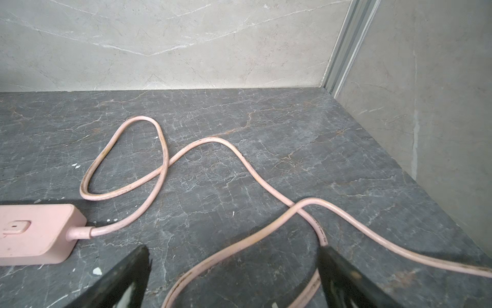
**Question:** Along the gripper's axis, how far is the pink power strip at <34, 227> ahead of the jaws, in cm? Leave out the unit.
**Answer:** 4.7

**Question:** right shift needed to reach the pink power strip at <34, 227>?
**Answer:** no

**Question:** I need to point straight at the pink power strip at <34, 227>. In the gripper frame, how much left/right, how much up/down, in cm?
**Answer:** 18.2 to the left, then 3.6 down

